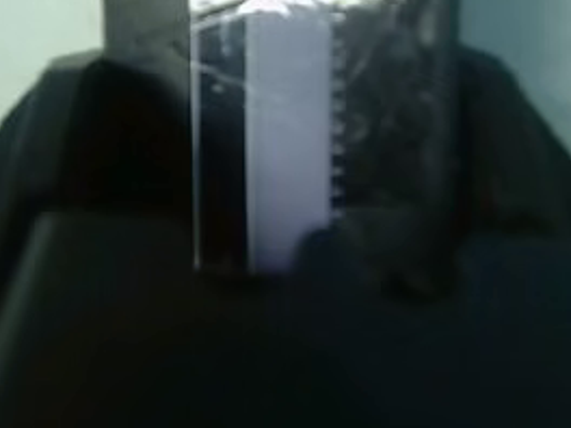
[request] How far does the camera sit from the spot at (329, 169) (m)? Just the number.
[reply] 0.084
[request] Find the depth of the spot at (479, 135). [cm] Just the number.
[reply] 8.4
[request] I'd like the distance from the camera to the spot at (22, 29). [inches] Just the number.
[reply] 5.7
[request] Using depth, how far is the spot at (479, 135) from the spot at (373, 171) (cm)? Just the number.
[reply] 1.5
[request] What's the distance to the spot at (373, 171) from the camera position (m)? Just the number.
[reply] 0.084
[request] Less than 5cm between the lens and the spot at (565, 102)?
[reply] Nope.
